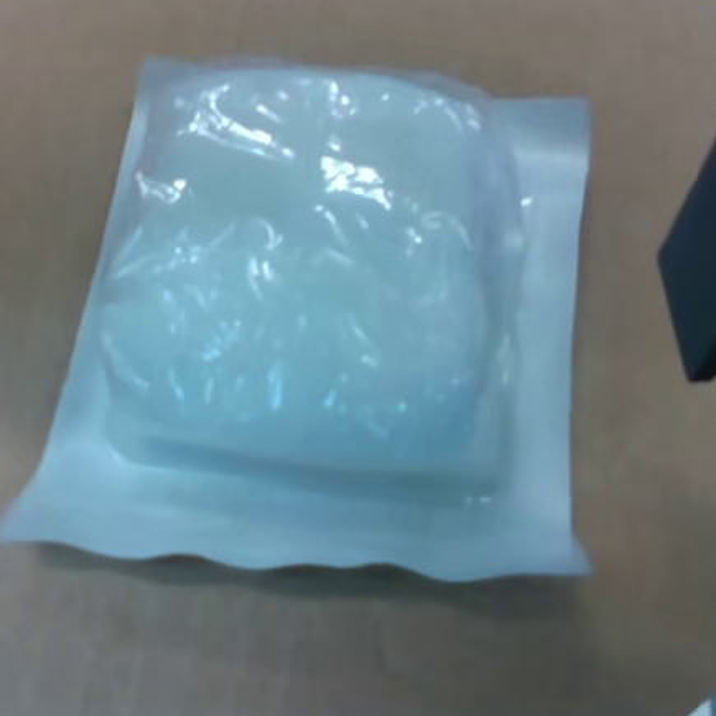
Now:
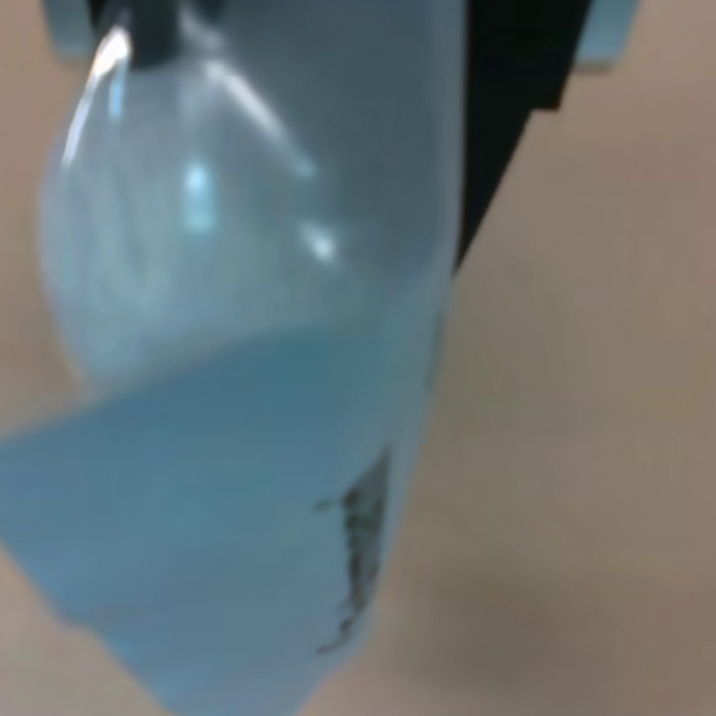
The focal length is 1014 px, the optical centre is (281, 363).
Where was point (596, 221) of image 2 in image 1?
out of view
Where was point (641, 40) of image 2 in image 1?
out of view
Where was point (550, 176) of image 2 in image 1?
out of view
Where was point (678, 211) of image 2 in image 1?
out of view
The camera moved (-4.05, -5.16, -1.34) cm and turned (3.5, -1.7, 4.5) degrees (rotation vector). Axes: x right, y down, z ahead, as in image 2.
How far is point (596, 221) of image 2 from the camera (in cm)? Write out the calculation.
Same point in image 1: out of view, so can't triangulate
Depth ≈ 20.5 cm
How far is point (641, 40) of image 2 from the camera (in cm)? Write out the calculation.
Same point in image 1: out of view, so can't triangulate
Depth ≈ 22.2 cm
